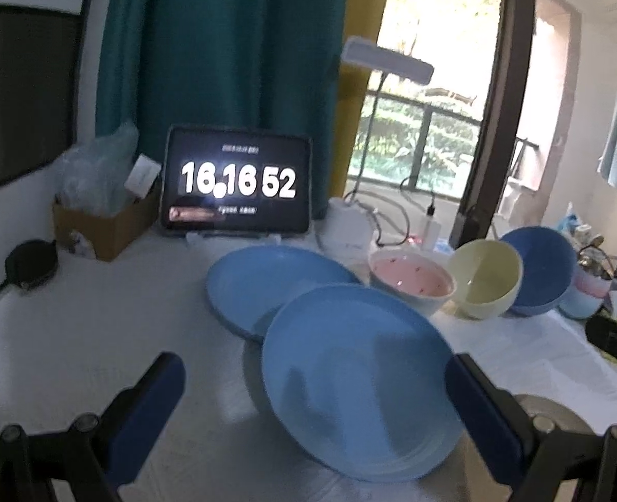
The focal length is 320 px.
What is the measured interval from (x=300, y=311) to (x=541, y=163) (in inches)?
98.23

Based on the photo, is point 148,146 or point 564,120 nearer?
point 148,146

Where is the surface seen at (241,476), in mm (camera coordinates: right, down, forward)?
(-48, 157, 176)

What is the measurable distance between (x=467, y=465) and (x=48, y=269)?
1.639ft

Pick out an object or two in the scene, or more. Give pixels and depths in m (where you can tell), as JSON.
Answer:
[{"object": "pink bowl", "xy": [409, 280], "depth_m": 0.431}, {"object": "tilted cream bowl", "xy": [486, 280], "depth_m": 0.432}, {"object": "beige plate", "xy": [573, 415]}, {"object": "tilted blue bowl", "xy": [543, 270], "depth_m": 0.436}, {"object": "cardboard box", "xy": [104, 223], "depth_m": 0.351}]

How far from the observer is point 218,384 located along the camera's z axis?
248 millimetres

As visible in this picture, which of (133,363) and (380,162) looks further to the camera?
(380,162)

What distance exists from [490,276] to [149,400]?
1.571 feet

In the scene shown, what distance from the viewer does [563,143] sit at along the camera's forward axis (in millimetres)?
1713

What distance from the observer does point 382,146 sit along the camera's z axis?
2.040 m

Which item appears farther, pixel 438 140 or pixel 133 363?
pixel 438 140

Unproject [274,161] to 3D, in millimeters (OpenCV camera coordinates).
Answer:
(-57, -151, 514)

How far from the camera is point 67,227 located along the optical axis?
1.150 feet

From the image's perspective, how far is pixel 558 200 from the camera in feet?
6.259

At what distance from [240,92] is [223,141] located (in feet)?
0.339

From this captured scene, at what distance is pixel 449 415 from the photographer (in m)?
0.232

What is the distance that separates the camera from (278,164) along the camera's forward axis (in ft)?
1.693

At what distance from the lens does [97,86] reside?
397mm
